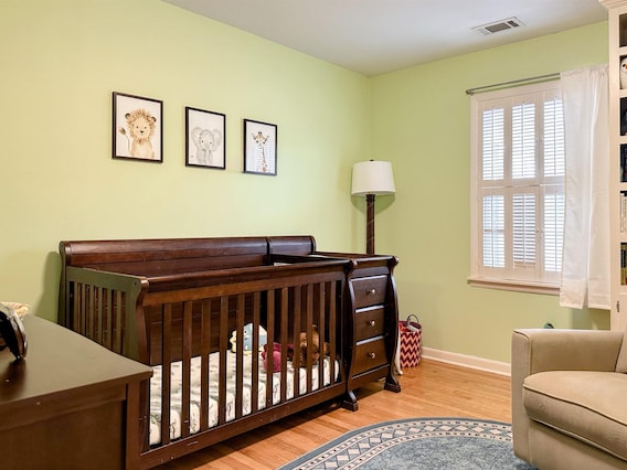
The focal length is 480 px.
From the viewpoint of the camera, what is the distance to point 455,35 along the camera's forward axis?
3306 mm

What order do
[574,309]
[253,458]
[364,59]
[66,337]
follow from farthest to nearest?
[364,59] → [574,309] → [253,458] → [66,337]

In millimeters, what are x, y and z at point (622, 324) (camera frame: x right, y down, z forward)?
(1661, 484, 2552)

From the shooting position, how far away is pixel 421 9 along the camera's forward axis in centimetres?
291

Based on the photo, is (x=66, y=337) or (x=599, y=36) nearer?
(x=66, y=337)

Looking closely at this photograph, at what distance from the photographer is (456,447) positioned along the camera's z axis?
2280mm

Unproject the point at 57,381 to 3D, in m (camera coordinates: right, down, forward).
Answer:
(-0.46, 0.26, 0.87)

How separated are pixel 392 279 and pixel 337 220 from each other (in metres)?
1.03

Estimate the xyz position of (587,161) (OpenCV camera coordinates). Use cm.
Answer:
(174, -47, 302)

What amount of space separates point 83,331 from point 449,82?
121 inches

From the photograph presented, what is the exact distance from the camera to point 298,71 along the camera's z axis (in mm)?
3651

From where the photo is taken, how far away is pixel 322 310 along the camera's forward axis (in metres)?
2.68

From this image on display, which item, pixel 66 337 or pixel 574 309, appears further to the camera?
pixel 574 309

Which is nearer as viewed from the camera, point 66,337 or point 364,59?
point 66,337

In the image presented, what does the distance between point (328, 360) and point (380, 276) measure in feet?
2.05

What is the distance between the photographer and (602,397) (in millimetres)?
1682

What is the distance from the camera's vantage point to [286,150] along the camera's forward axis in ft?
11.7

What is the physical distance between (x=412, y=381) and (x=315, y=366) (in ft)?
3.08

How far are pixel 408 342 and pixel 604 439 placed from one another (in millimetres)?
2044

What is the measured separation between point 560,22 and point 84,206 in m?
3.07

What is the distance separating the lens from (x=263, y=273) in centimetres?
234

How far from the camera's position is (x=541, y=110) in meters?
3.31

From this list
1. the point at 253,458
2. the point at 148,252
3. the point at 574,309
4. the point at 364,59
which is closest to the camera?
the point at 253,458
